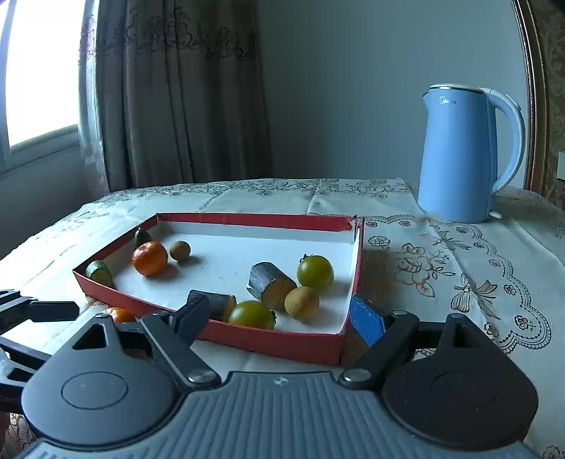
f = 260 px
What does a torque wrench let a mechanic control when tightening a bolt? It lets the mechanic control how much torque is applied to the bolt.
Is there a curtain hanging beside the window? Yes, a dark grey curtain hangs next to the window.
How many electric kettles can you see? You can see one electric kettle.
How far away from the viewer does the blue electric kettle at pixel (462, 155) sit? approx. 34.0 cm
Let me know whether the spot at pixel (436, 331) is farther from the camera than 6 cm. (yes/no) yes
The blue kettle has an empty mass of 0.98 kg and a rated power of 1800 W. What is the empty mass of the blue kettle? The empty mass of the blue kettle is 0.98 kg.
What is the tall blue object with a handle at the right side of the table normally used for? Boiling water
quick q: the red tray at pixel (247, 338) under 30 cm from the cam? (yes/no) yes
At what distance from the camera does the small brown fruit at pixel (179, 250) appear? approx. 31.5 cm
